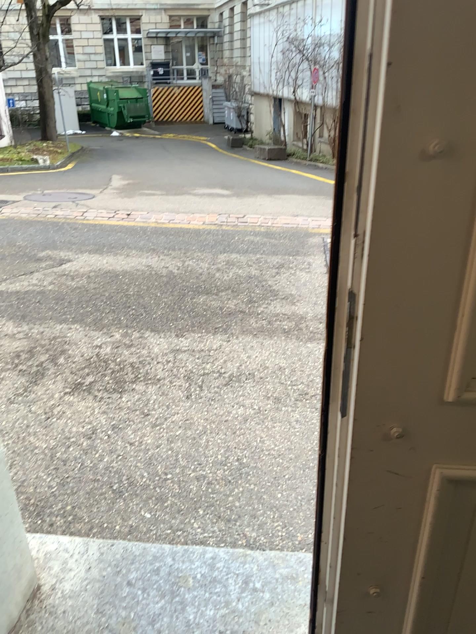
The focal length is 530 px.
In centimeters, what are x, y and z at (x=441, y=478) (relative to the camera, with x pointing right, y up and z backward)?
(31, -26, -81)

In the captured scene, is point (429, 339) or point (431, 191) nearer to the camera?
point (431, 191)

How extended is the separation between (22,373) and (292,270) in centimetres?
251

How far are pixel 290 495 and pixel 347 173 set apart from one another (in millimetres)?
1755

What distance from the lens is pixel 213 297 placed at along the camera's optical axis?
4129mm

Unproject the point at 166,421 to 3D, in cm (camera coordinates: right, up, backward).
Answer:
(-35, -55, -263)

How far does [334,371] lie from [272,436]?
5.87ft

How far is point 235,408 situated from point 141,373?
2.09 feet

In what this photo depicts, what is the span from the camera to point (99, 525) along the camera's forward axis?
6.57 ft

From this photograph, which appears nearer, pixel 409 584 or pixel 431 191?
pixel 431 191

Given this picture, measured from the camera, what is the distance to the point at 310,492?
2.15 metres

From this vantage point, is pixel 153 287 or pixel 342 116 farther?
pixel 153 287

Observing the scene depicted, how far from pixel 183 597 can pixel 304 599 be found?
1.20 ft

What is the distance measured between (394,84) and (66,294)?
3800 mm

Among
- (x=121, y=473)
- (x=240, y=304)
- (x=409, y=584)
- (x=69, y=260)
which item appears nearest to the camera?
(x=409, y=584)

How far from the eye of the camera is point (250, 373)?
10.0 feet

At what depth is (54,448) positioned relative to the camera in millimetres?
2434

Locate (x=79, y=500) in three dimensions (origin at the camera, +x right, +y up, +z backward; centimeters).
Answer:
(-64, -77, -213)

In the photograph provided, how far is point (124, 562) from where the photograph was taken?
173 cm

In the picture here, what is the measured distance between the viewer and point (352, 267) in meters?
0.73

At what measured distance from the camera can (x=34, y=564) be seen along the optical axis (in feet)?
5.64

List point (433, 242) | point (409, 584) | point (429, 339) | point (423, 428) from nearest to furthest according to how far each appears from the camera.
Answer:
point (433, 242)
point (429, 339)
point (423, 428)
point (409, 584)

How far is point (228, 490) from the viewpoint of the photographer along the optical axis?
86.7 inches
